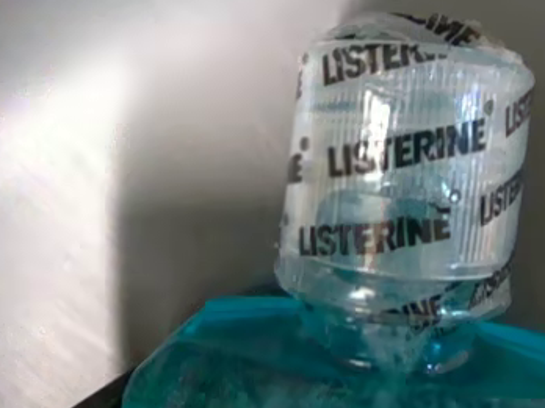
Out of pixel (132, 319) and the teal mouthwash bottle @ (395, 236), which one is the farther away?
Pixel (132, 319) is more distant.
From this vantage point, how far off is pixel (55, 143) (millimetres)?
Depth: 108mm.
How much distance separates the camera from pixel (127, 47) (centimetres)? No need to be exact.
Around 10cm.
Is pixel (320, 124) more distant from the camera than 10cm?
no
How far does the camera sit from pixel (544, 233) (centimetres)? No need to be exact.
Roughly 10cm.
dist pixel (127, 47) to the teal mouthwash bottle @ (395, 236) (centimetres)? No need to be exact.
approx 7cm
